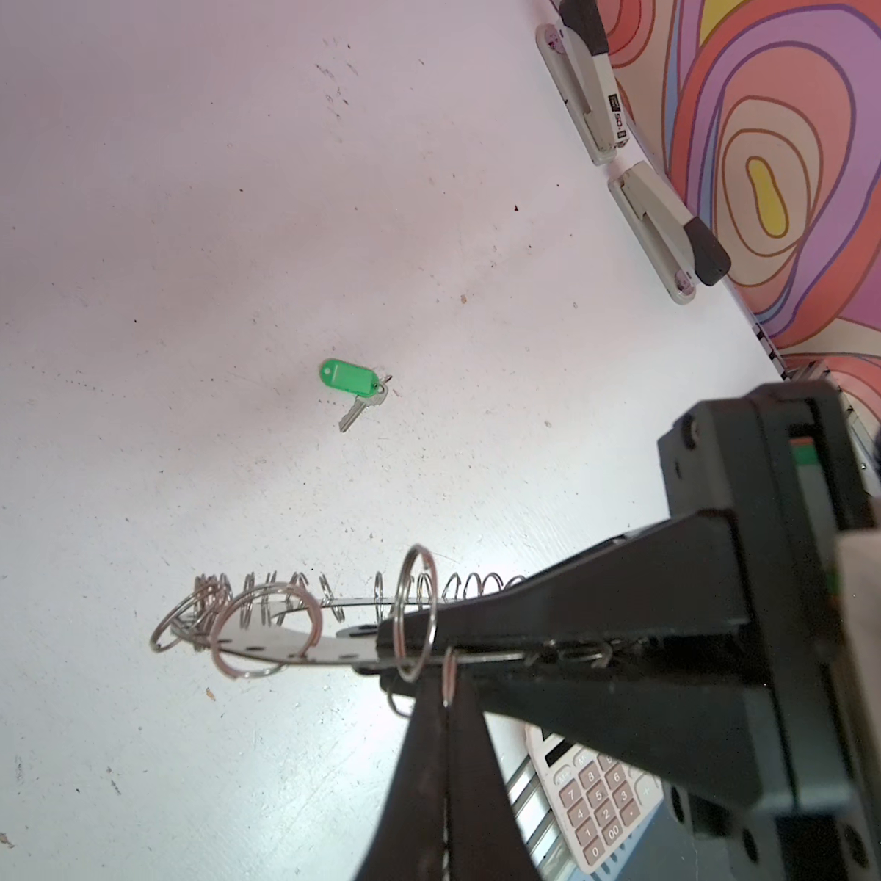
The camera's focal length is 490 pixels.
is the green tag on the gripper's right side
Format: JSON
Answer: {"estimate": false}
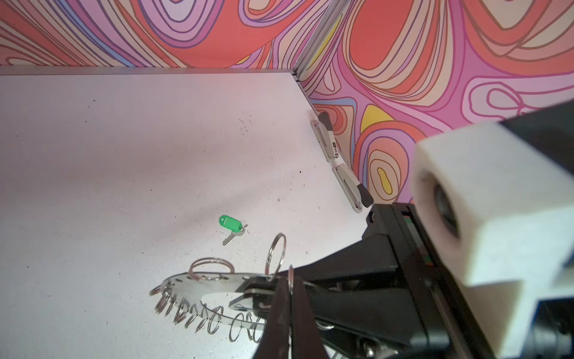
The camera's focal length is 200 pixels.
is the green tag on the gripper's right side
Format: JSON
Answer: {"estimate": false}
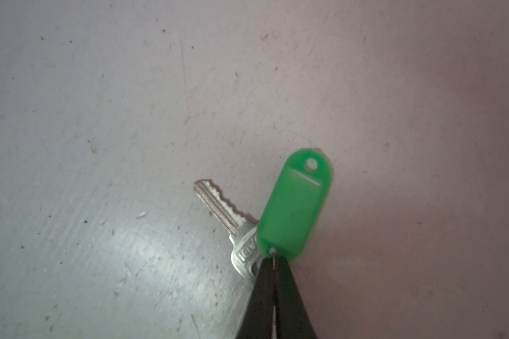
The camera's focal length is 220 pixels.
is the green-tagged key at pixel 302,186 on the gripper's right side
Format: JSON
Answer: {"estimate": true}
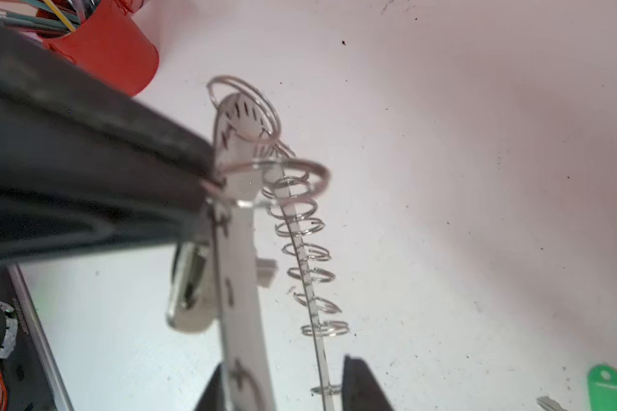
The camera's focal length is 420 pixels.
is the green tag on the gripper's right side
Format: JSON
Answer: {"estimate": true}
